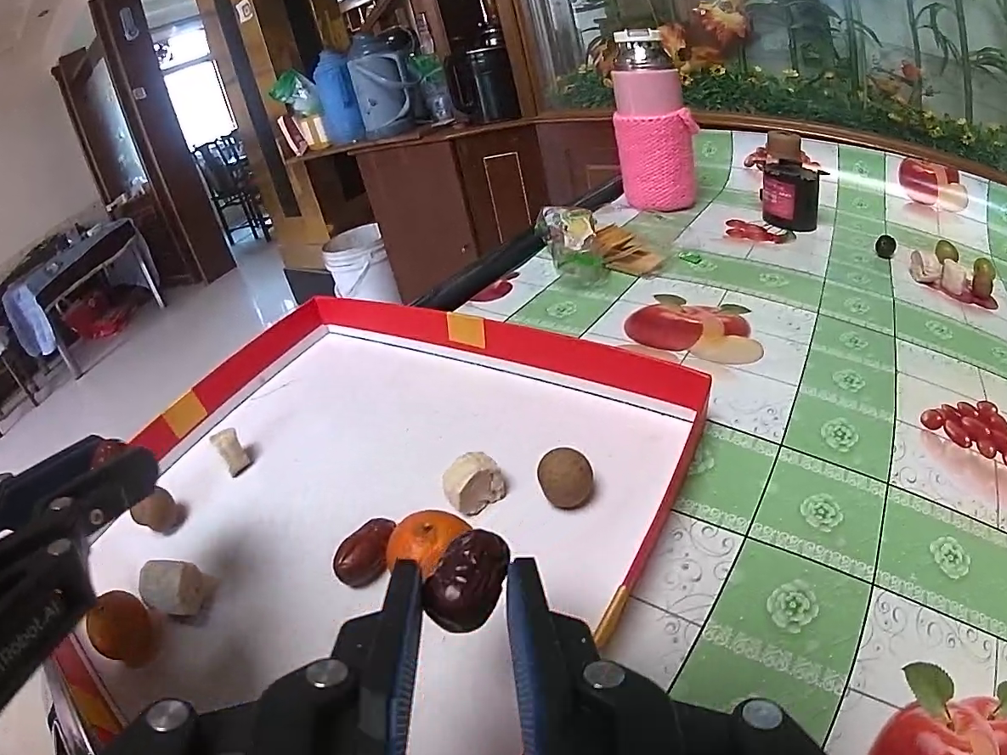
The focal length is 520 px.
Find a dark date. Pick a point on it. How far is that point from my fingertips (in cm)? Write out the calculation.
Where the fingertips would meet: at (464, 589), depth: about 12.9 cm
Dark date: at (463, 588), depth: about 11.2 cm
Forward = object depth - fingertip depth = 11.2 - 12.9 = -1.7 cm
Right of the fingertips: about 0.0 cm
Down from the fingertips: about -0.5 cm
Straight-line distance = sqrt(forward^2 + right^2 + down^2) = sqrt((-1.7)^2 + 0.0^2 + (-0.5)^2) = 1.8 cm
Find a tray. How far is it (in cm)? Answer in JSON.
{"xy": [354, 401], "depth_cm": 28.6}
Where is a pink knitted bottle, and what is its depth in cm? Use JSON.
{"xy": [652, 125], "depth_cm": 39.0}
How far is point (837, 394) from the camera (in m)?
0.222
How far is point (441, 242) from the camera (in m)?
1.572
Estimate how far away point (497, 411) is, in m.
0.258
